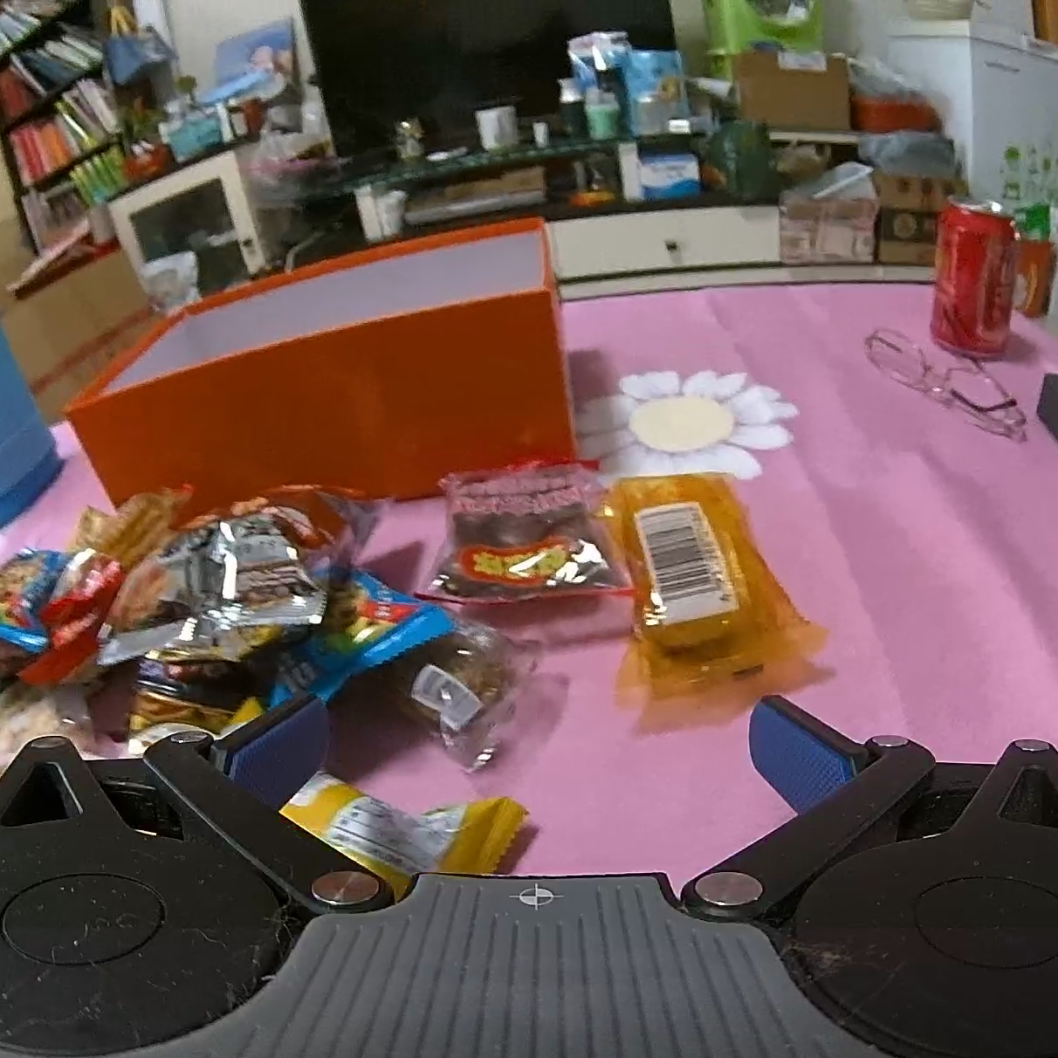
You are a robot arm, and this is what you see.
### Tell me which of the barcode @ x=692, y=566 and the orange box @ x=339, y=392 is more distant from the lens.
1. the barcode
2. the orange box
2.

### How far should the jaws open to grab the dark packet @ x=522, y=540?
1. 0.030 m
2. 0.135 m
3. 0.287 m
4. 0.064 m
4.

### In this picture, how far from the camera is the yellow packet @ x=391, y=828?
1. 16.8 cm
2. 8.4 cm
1.

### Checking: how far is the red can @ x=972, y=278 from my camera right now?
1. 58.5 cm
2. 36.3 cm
2.

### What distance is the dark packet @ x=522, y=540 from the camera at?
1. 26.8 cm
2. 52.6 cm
1.

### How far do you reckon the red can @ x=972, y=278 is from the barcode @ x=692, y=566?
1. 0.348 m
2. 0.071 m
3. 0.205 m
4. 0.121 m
1.

